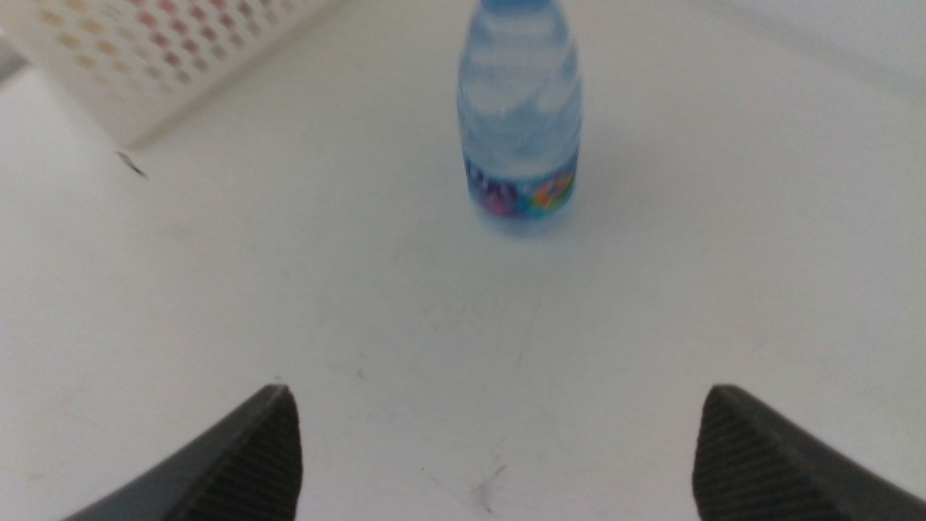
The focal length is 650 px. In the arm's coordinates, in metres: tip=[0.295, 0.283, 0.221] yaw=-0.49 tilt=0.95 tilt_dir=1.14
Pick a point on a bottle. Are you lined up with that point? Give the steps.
Bottle: pixel (528, 116)
Where the gripper would land if it went straight down: below the image
Error right in the image ≈ 0.015 m
Error up in the image ≈ 0.189 m
Image right, in the arm's axes = (cos(yaw), sin(yaw)) = (cos(-0.49), sin(-0.49)) = (0.882, -0.471)
Image up, in the arm's axes = (-sin(yaw), cos(yaw)) = (0.471, 0.882)
Move = error right × image right + error up × image up = 0.015 × (0.882, -0.471) + 0.189 × (0.471, 0.882) = (0.102, 0.160) m
Goal = tip + move = (0.295, 0.283) + (0.102, 0.160) = (0.397, 0.443) m
Length of the move = √(0.102² + 0.160²) = 0.190 m
Lined up (within 0.02 m)? 0.190 ≥ 0.02, so no
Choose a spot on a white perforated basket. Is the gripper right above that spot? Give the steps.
White perforated basket: pixel (136, 52)
Where the gripper would land if it went straight down: below the image
Error right in the image ≈ -0.221 m
Error up in the image ≈ 0.291 m
Image right, in the arm's axes = (cos(yaw), sin(yaw)) = (cos(-0.49), sin(-0.49)) = (0.882, -0.471)
Image up, in the arm's axes = (-sin(yaw), cos(yaw)) = (0.471, 0.882)
Move = error right × image right + error up × image up = -0.221 × (0.882, -0.471) + 0.291 × (0.471, 0.882) = (-0.058, 0.361) m
Goal = tip + move = (0.295, 0.283) + (-0.058, 0.361) = (0.237, 0.644) m
Length of the move = √((-0.058)² + 0.361²) = 0.366 m
Lined up (within 0.02 m)? 0.366 ≥ 0.02, so no
